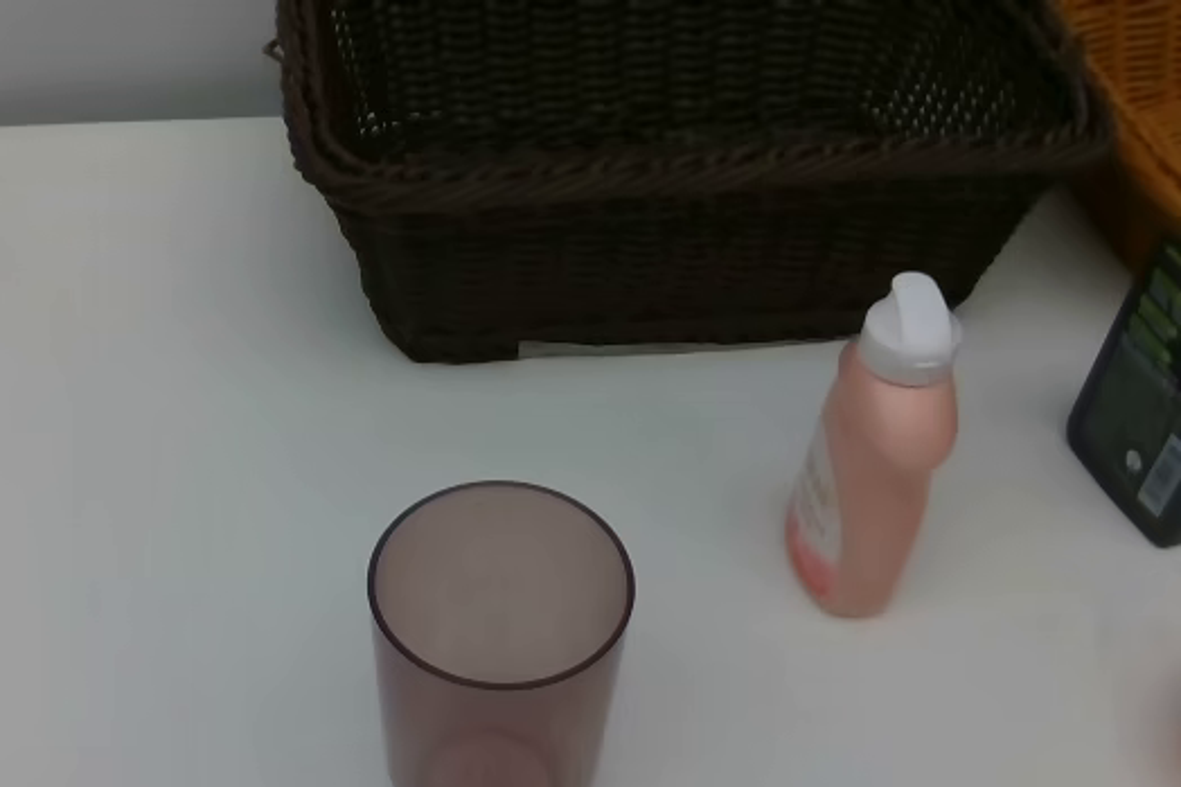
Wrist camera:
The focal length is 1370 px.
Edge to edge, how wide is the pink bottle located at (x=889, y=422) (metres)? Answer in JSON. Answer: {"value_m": 0.04}
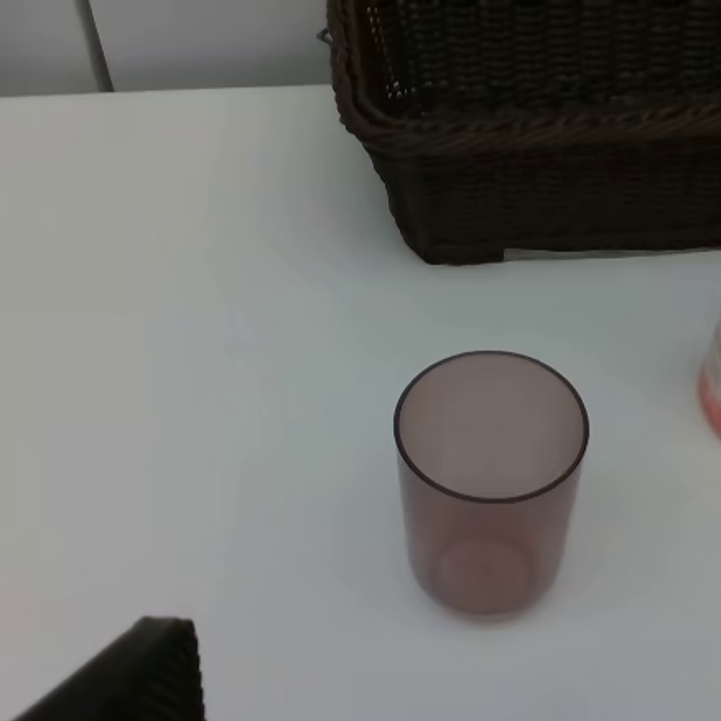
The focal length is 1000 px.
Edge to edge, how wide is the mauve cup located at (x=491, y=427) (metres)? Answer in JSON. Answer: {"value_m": 0.06}
